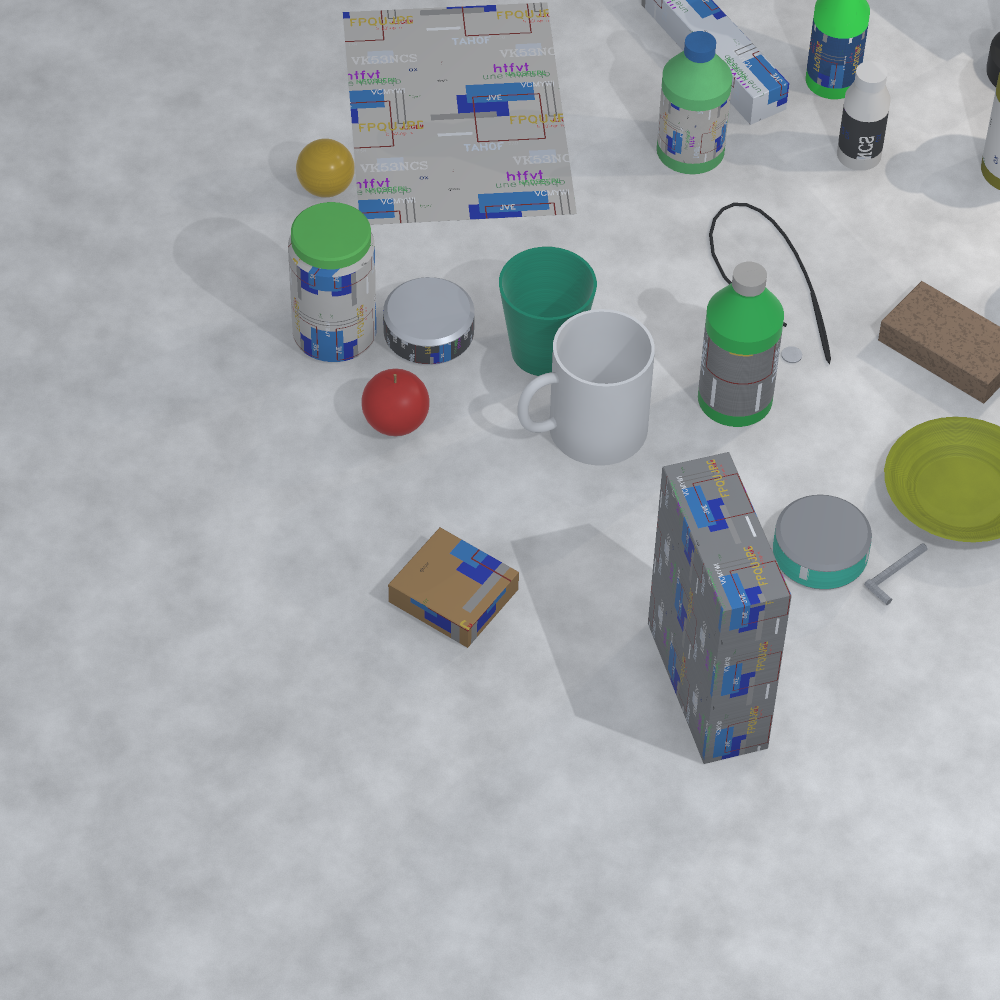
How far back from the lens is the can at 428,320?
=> 2.89 metres
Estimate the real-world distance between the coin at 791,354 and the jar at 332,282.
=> 0.44 metres
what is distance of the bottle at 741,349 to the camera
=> 2.78 metres
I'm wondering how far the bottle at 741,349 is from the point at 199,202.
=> 0.58 metres
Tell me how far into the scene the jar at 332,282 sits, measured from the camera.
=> 2.81 metres
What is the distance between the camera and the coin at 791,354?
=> 2.91 metres
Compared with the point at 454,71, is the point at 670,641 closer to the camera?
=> yes
